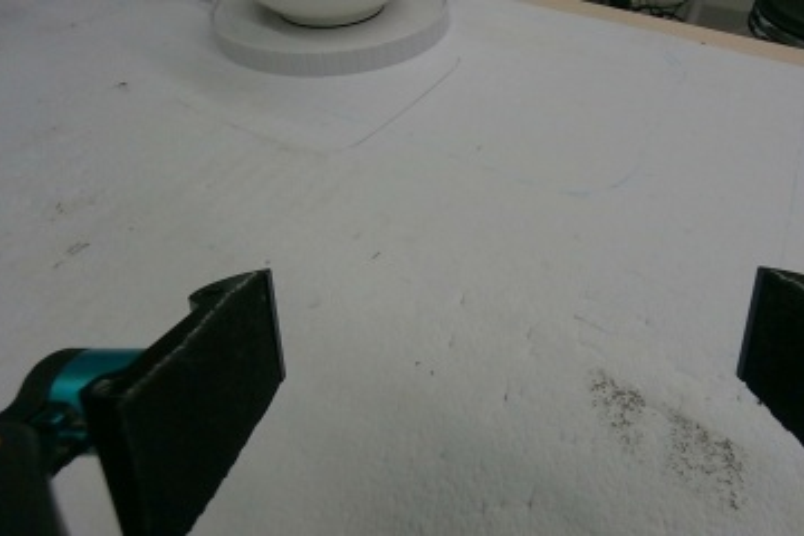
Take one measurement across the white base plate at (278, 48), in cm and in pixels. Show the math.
True span ≈ 14.8 cm
Edges: (215, 37), (441, 37)
Apparent span = 441 − 215 = 226 px
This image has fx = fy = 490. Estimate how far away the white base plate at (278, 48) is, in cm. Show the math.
Distance from the camera = focal length × true span ÷ apparent span = 490 × 14.8 ÷ 226 = 32.1 cm
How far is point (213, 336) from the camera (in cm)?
7.5
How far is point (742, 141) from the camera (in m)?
0.258
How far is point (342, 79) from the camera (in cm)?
30.2
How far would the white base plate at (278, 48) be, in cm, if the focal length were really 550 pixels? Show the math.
Distance from the camera = focal length × true span ÷ apparent span = 550 × 14.8 ÷ 226 = 36.0 cm
